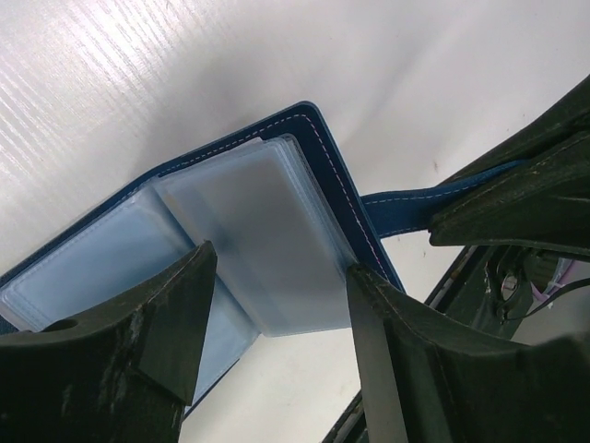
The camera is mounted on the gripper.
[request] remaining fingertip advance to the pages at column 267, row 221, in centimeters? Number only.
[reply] 0.8
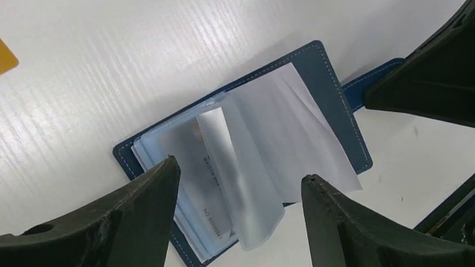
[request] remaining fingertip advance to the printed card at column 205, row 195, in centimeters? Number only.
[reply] 2.8
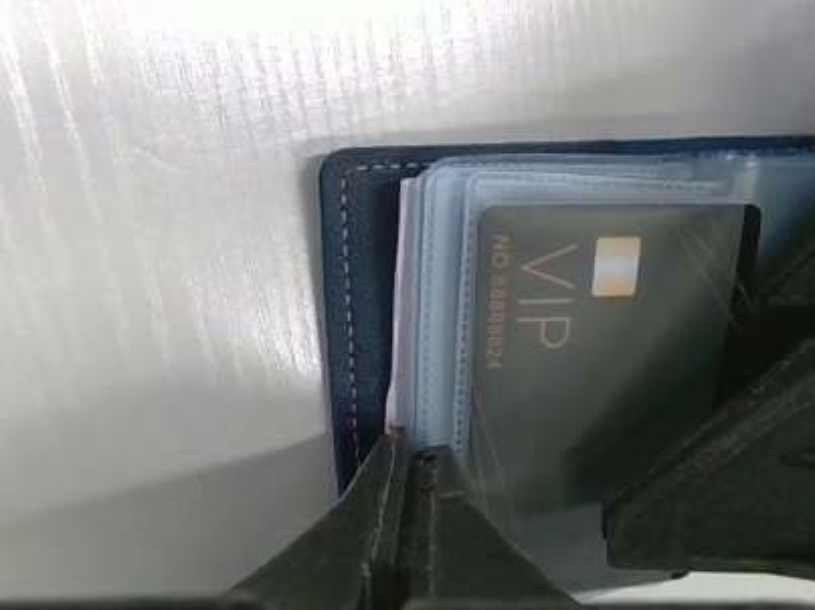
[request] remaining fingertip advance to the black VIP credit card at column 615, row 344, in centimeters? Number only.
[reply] 1.6
